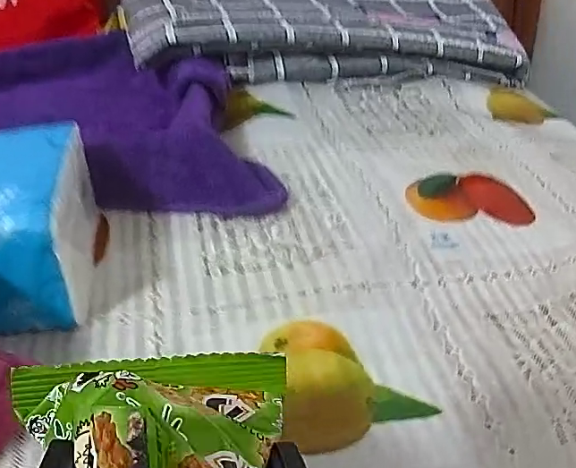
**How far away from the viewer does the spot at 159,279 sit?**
251 mm

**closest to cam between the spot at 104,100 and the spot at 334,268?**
The spot at 334,268

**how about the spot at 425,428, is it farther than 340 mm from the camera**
No

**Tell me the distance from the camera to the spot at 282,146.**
352 mm

